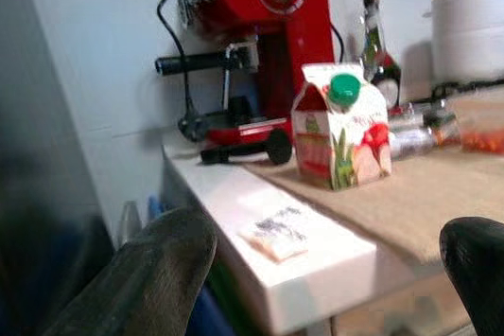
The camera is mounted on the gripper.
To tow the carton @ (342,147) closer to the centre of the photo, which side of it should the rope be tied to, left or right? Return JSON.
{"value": "left"}
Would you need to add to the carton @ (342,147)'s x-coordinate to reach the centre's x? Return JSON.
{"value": "no"}
